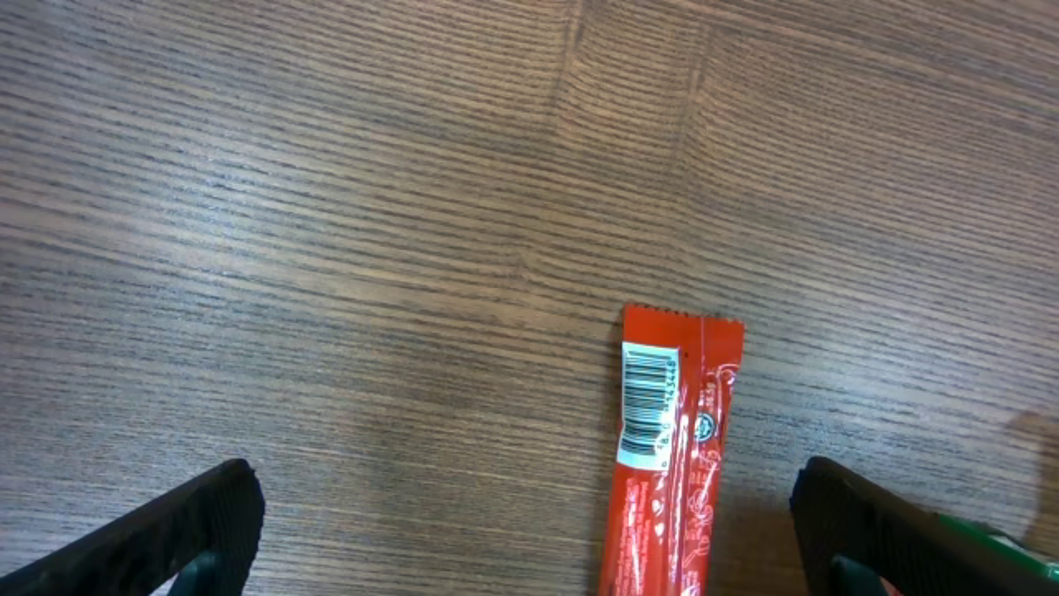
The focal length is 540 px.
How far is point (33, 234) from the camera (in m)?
0.13
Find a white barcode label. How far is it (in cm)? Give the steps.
Location: (649, 363)
Opposite edges: (646, 469), (651, 347)
Apparent size = √((651 − 646)² + (469 − 347)²) = 122 px
Physical size ≈ 3.2 cm
Depth = focal length × physical size / apparent size = 540 × 3.2 / 122 = 14.2 cm
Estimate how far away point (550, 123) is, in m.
0.14
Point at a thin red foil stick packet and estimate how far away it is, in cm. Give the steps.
Location: (682, 348)
Opposite edges: (618, 450), (720, 459)
Apparent size = √((720 − 618)² + (459 − 450)²) = 102 px
Physical size ≈ 2.9 cm
Depth = focal length × physical size / apparent size = 540 × 2.9 / 102 = 15.4 cm
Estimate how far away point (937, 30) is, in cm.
15.9
